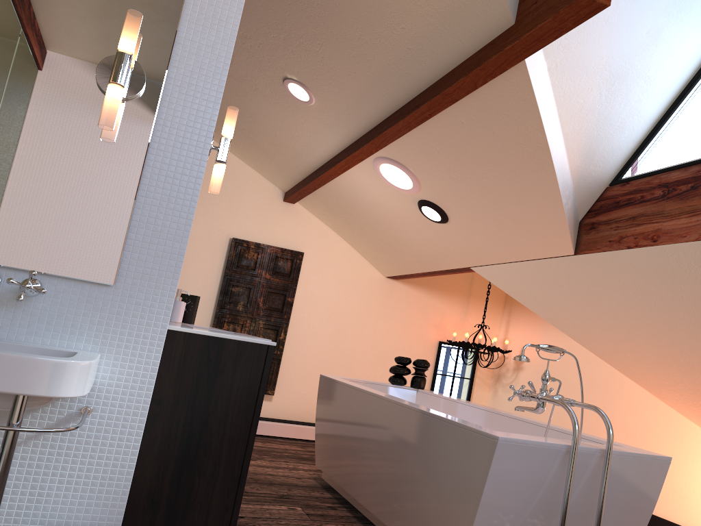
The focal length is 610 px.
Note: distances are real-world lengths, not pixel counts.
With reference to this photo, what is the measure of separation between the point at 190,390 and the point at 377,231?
3.10 m

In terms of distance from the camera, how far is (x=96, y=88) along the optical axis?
1683 mm

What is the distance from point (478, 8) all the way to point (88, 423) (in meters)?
1.95

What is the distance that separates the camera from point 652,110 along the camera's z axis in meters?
2.91

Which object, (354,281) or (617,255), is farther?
(354,281)

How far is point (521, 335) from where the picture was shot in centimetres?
580

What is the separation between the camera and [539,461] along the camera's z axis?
2179mm

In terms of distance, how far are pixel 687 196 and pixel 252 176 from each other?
3.61 meters

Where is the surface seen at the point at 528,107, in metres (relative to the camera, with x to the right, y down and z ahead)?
(0.75, -0.76, 2.57)

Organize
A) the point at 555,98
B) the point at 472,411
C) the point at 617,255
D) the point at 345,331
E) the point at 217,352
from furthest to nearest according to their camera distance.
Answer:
the point at 345,331
the point at 472,411
the point at 617,255
the point at 555,98
the point at 217,352

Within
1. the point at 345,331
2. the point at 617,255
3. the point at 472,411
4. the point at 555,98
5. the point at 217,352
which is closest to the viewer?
the point at 217,352

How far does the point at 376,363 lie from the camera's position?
568 cm

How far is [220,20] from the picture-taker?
184 centimetres

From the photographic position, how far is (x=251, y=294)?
5.24m

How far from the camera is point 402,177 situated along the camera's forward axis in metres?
3.78

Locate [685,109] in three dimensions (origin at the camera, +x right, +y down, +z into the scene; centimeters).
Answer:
(159, -84, 288)

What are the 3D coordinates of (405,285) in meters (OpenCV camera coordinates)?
(0.53, -0.01, 5.80)

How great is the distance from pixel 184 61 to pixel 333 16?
1.24 m

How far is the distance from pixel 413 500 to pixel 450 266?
2244 millimetres

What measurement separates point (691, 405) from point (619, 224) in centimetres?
99

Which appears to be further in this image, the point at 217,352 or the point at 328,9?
the point at 328,9

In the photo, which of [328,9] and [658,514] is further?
[658,514]

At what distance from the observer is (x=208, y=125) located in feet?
5.90
